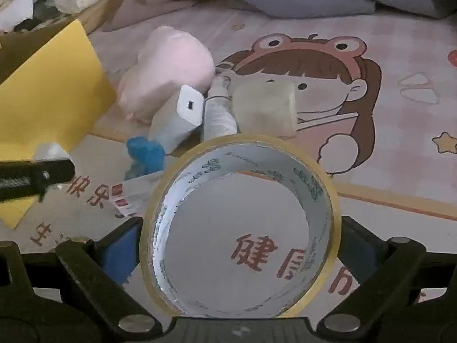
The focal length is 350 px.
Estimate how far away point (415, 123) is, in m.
0.290
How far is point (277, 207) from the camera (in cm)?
26.7
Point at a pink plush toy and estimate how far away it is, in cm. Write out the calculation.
Location: (171, 60)
Edge pixels: (140, 120), (195, 37)
Span in the image = sqrt((195 - 140)**2 + (120 - 37)**2) = 100 px
Actual span ~ 10.4 cm
Distance from the camera = focal length * actual span / span in the image = 350 * 10.4 / 100 = 36.4 cm
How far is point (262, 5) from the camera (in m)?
0.475
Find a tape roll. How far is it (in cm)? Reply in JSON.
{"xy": [275, 159], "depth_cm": 14.4}
